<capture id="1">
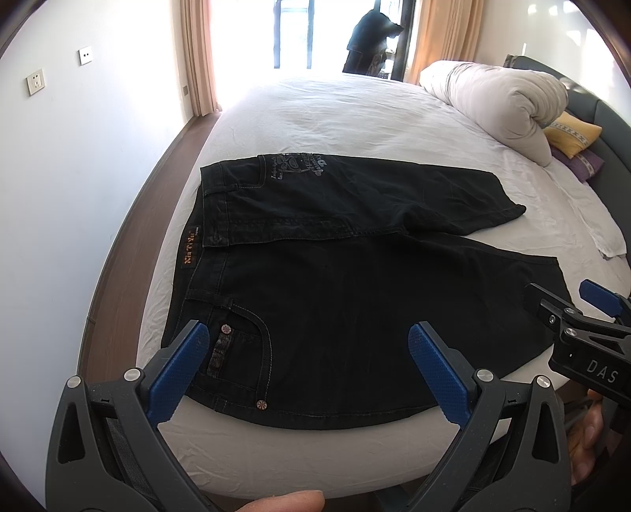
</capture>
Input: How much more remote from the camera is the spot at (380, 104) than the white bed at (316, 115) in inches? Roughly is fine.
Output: 6in
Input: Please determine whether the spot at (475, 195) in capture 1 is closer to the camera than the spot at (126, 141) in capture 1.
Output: Yes
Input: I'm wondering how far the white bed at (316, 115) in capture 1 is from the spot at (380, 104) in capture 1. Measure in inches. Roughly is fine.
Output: 14in
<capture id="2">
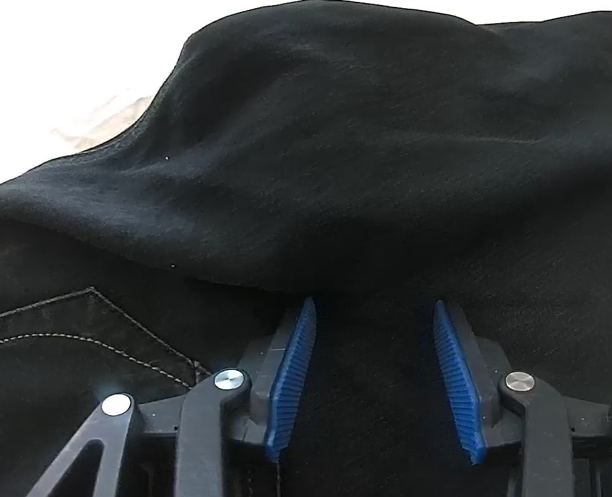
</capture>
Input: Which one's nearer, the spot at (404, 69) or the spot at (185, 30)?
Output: The spot at (404, 69)
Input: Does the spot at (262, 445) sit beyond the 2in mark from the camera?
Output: Yes
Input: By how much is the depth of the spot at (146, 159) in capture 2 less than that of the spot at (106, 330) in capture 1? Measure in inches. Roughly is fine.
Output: 27in
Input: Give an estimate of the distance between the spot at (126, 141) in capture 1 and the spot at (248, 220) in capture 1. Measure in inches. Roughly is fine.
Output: 52in
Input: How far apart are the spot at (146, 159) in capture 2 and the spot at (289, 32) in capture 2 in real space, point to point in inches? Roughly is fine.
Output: 3in
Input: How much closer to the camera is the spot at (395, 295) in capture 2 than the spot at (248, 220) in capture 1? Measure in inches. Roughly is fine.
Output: 9in
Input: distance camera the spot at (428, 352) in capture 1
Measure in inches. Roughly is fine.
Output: 3in
